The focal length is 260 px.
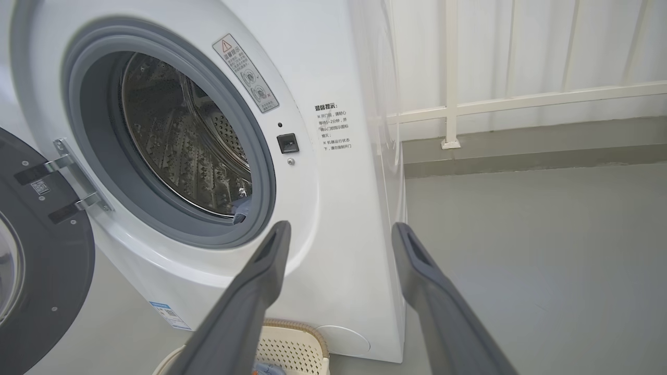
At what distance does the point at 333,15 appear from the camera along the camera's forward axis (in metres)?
0.179

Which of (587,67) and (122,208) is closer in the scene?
(122,208)

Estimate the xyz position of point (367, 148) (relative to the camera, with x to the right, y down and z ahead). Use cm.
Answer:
(3.0, -3.3, 22.6)

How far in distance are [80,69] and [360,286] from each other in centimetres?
43.3

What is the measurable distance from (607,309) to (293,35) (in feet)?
2.069

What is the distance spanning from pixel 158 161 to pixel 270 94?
1.261 ft

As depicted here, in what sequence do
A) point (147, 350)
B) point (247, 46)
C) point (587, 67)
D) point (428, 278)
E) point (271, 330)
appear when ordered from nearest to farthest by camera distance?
point (428, 278) → point (247, 46) → point (271, 330) → point (147, 350) → point (587, 67)

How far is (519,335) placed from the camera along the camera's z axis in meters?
0.417

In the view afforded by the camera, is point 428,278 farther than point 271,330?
No

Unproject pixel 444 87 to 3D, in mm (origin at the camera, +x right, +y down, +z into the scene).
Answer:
(343, -308, 788)

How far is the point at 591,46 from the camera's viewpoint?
660 millimetres

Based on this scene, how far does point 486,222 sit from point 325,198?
0.552m

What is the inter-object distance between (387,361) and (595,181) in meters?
0.731

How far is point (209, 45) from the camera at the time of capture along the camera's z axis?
236 mm

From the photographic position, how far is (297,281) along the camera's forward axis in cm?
35.5

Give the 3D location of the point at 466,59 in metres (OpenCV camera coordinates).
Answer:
(0.391, -0.374, 0.742)

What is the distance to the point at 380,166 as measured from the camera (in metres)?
0.260

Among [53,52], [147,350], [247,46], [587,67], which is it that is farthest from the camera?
[587,67]

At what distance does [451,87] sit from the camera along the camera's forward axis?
2.520 ft

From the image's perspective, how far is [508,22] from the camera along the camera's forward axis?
0.672m

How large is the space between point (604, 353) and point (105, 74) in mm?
823

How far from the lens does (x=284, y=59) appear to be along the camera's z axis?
20.5 centimetres

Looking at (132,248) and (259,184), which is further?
(132,248)
